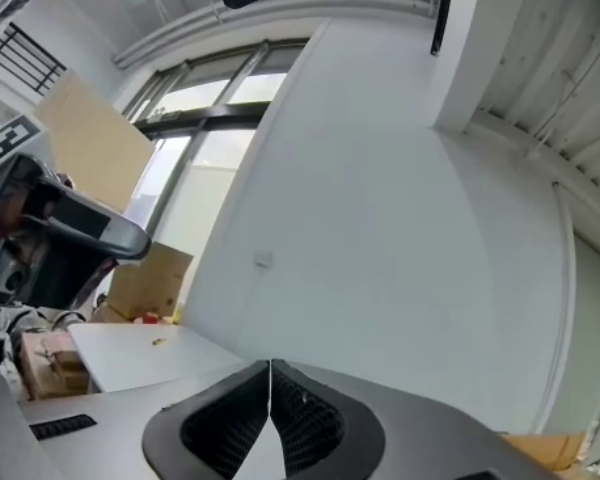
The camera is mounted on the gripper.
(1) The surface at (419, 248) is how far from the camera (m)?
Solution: about 0.922 m
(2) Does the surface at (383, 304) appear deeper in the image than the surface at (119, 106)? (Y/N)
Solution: N
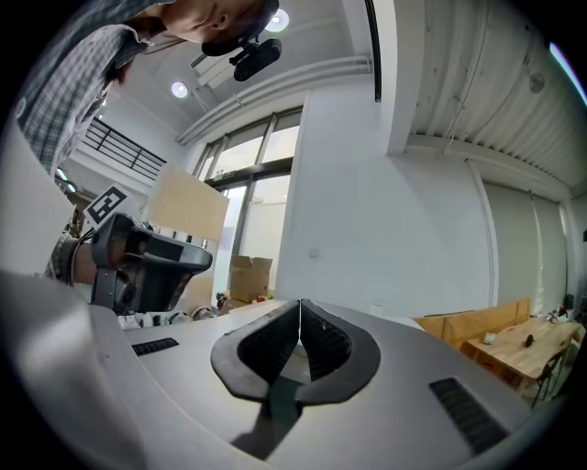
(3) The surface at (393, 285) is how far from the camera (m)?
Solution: about 1.027 m
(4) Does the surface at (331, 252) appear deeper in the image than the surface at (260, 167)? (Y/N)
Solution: N
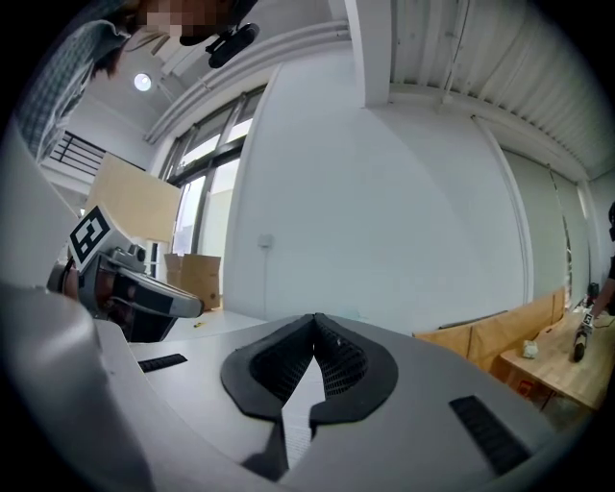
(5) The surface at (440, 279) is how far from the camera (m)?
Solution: about 0.646 m
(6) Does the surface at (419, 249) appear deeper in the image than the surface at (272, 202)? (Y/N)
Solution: N
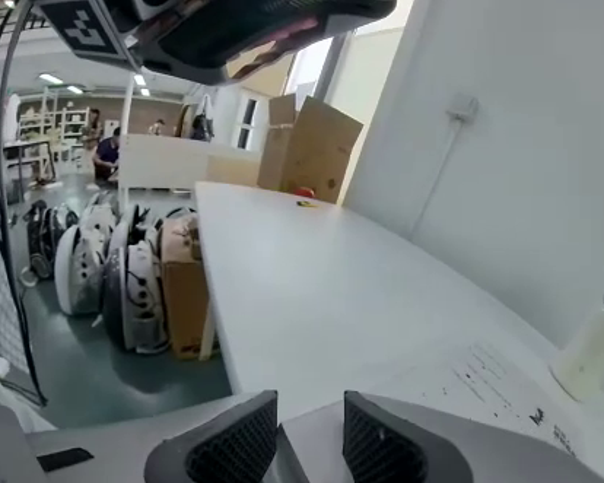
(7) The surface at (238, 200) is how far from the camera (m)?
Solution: about 0.518 m
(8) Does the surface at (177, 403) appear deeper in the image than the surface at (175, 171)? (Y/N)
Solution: N
